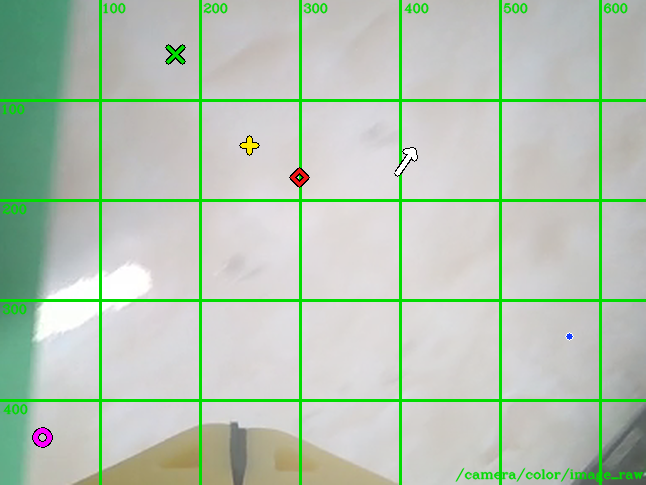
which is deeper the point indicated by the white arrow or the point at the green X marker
the point indicated by the white arrow
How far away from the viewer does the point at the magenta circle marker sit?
approximately 121 millimeters
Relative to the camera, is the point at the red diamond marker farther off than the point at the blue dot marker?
no
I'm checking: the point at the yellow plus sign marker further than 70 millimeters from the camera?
yes
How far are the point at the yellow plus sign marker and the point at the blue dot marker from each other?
approximately 216 millimeters
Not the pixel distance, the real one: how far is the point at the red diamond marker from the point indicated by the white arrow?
approximately 44 millimeters
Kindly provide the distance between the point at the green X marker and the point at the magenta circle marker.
approximately 78 millimeters
